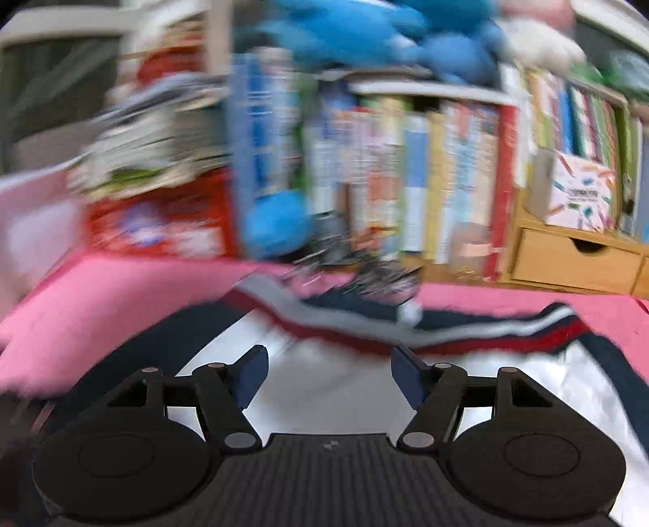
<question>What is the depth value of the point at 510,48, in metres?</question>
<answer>0.262</answer>
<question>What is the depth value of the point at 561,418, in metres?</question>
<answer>0.052</answer>
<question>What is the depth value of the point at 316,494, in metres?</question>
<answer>0.042</answer>
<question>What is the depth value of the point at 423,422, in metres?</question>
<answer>0.063</answer>
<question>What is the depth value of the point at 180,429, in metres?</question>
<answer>0.055</answer>
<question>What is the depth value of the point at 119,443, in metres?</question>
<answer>0.045</answer>
